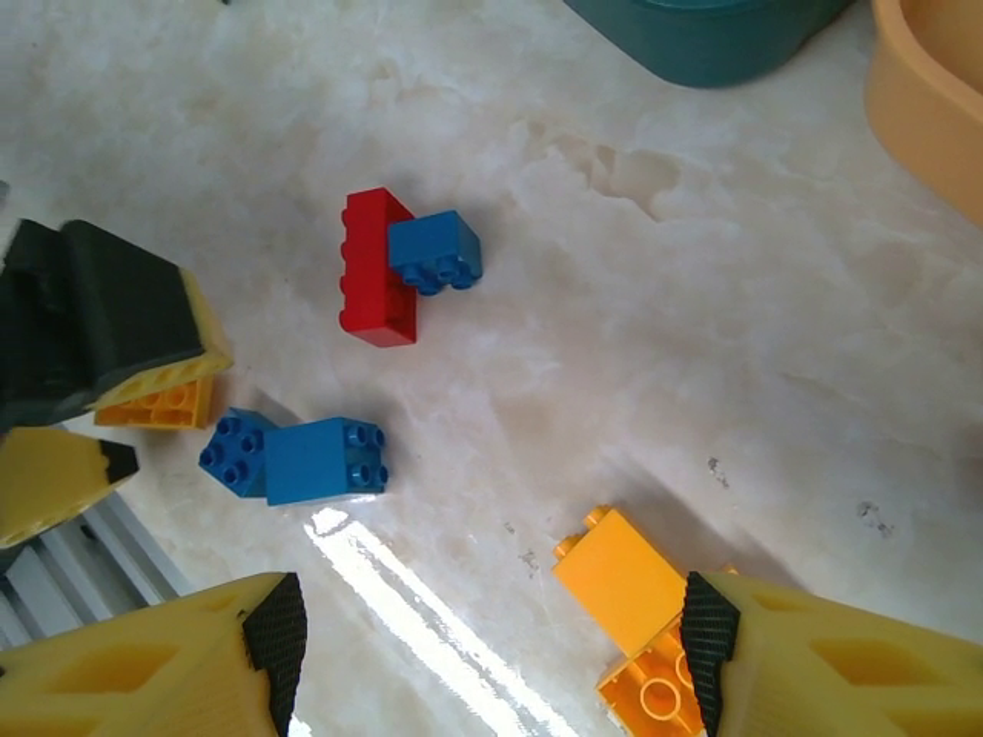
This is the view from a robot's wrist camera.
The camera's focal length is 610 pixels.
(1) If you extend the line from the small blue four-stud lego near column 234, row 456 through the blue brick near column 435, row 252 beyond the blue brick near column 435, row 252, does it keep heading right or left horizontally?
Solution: right
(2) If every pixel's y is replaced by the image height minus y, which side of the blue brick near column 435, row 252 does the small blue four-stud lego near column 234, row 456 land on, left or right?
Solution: left
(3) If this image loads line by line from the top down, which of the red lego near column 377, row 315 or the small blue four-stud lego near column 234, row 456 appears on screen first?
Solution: the red lego
